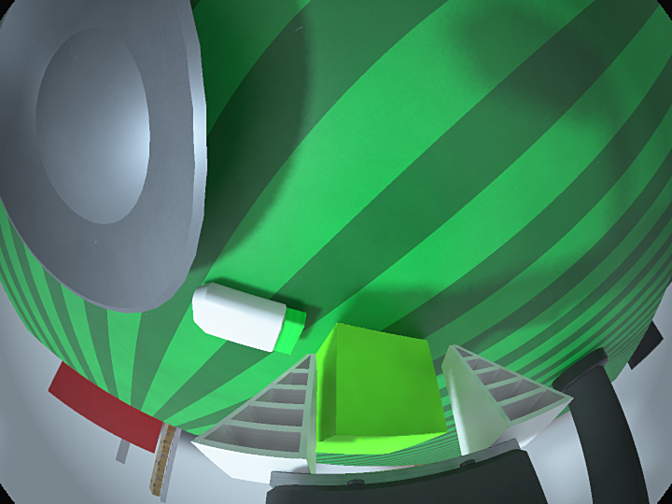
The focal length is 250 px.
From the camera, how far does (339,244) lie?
8.7 cm

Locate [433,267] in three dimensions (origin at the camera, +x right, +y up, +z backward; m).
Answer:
(0.038, -0.006, -0.093)

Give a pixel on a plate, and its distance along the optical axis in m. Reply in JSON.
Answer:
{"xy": [113, 148], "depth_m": 0.058}

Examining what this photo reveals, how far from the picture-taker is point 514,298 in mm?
106

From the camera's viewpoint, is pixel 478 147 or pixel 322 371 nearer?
pixel 478 147

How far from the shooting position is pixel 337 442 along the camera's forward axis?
0.272 feet

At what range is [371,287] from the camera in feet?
0.326

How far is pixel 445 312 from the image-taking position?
0.110m

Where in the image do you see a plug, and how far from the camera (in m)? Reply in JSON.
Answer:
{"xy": [246, 318], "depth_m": 0.095}

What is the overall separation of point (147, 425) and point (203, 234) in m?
1.908

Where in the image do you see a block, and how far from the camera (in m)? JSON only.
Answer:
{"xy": [375, 392], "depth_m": 0.090}

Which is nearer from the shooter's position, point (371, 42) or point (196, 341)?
point (371, 42)

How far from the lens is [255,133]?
2.52 inches

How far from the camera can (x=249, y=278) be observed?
9.7 cm

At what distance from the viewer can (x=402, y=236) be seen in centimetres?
8.5

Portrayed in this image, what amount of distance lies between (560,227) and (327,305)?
11.0cm

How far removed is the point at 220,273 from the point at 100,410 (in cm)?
190.9

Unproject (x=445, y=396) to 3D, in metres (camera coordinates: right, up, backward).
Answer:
(0.096, -0.126, -0.183)

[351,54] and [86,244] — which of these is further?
[86,244]

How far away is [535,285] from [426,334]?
64 millimetres
